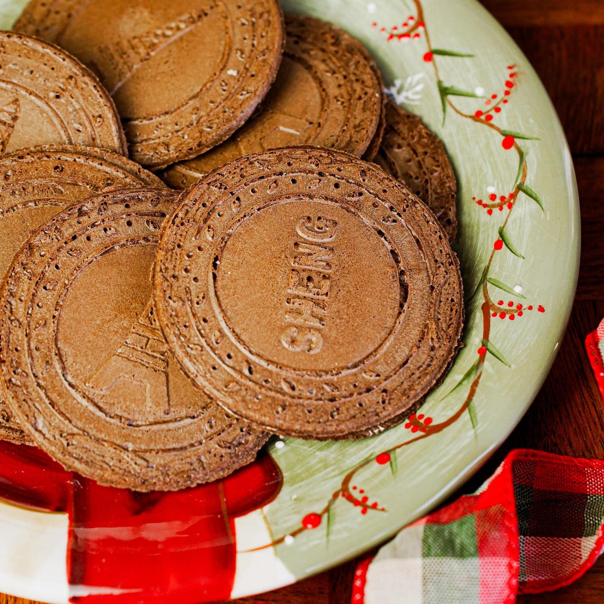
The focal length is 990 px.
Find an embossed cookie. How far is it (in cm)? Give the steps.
Position in the image: (309, 291)
Edges: (171, 219), (446, 364)
Size in pixels = √((446 − 171)² + (364 − 219)²) = 311 px
Physical size ≈ 7.4 cm
Distance = focal length × physical size / size in pixels = 990 × 7.4 / 311 = 23.6 cm
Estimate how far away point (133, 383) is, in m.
0.23
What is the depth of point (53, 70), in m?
0.27
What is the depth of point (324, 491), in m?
0.23
